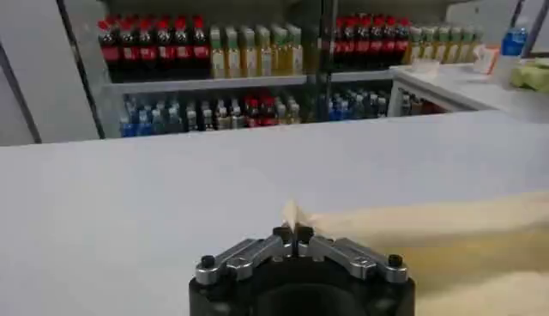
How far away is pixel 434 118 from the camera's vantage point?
26.42 inches

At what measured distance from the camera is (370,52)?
4.521ft

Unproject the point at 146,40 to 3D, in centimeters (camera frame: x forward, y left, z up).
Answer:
(114.6, 52.6, 49.2)

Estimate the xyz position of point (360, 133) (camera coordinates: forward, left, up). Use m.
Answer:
(0.591, -0.178, 0.059)

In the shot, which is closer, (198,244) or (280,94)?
(198,244)

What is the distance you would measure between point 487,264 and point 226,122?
1182 mm

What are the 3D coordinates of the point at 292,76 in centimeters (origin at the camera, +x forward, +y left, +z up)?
(131.3, -7.8, 39.3)

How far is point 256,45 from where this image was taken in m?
1.270

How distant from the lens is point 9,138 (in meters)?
1.738

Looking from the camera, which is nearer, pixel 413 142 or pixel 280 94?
pixel 413 142

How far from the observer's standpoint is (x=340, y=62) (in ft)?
4.516

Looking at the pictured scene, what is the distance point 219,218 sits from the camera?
35.6cm

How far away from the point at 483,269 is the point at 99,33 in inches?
54.46

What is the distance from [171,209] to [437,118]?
62.7cm

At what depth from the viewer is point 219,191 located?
15.97 inches

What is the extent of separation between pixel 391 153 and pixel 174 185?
1.239 feet

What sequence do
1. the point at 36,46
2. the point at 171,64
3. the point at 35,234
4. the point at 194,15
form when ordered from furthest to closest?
the point at 36,46
the point at 194,15
the point at 171,64
the point at 35,234

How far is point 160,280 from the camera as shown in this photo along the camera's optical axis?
0.276m

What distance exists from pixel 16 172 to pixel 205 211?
333 mm

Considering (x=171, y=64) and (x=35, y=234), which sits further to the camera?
(x=171, y=64)

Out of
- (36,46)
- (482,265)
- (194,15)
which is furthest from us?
(36,46)

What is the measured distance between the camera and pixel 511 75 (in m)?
0.952

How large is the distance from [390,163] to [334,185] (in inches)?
5.03
